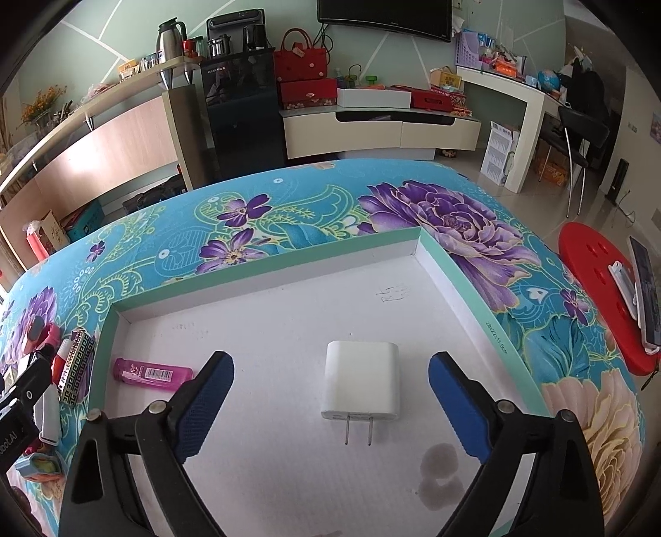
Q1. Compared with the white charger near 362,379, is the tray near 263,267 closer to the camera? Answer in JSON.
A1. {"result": false}

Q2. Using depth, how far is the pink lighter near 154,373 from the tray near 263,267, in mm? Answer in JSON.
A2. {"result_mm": 118}

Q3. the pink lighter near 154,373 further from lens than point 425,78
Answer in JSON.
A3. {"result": false}

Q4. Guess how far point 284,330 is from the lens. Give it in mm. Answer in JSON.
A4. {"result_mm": 178}

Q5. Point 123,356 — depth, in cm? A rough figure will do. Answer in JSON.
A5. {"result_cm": 16}

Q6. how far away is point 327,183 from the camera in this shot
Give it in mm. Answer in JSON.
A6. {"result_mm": 308}

